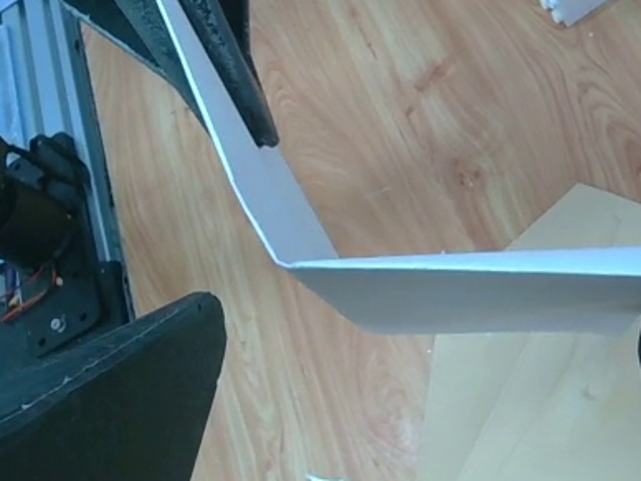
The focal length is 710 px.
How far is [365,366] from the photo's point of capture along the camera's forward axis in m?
0.465

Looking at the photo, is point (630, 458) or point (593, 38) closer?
point (630, 458)

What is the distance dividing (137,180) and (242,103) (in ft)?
1.620

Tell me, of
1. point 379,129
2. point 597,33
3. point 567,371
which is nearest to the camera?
point 567,371

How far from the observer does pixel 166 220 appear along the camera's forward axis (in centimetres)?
59.6

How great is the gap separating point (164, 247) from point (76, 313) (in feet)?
0.271

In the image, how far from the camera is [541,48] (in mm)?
480

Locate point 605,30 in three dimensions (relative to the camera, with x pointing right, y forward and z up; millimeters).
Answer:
(196, 460, 145)

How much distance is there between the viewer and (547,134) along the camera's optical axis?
1.494 feet

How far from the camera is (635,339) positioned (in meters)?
0.382

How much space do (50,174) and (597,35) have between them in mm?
451

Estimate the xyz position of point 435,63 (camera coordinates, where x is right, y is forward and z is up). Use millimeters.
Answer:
(86, 521, 132)

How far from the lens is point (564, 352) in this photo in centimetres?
40.1

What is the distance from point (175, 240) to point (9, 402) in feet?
1.598

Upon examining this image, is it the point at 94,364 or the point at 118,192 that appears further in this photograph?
the point at 118,192

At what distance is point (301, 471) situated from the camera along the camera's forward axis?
462 mm

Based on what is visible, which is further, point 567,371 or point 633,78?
point 633,78

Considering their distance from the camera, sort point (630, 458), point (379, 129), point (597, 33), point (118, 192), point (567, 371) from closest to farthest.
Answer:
point (630, 458) → point (567, 371) → point (597, 33) → point (379, 129) → point (118, 192)

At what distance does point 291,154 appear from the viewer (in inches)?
21.94

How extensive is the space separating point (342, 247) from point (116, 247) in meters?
0.209

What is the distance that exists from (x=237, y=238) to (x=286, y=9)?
8.18 inches

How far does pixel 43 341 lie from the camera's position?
600mm

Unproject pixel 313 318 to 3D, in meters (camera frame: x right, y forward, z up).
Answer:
(-0.003, 0.497, -0.053)
